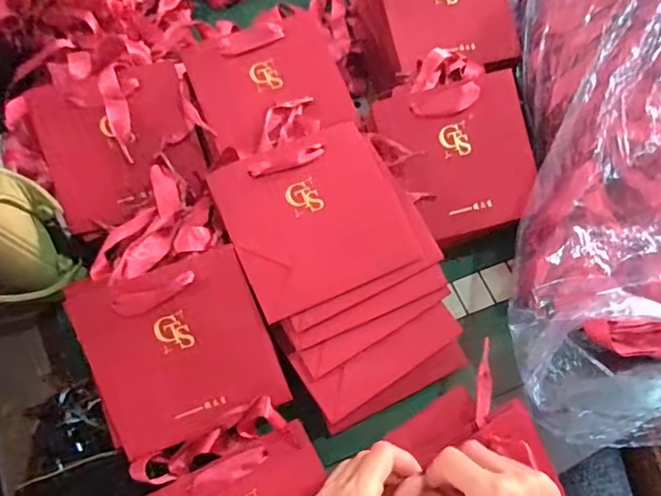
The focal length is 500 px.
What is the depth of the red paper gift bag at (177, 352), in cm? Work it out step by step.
Edge pixels: (87, 277), (154, 454)
Physical size ≈ 15.5 cm
Apparent size = √((154 - 87)² + (454 - 277)²) = 189 px
Depth = focal length × physical size / apparent size = 500 × 15.5 / 189 = 41.0 cm
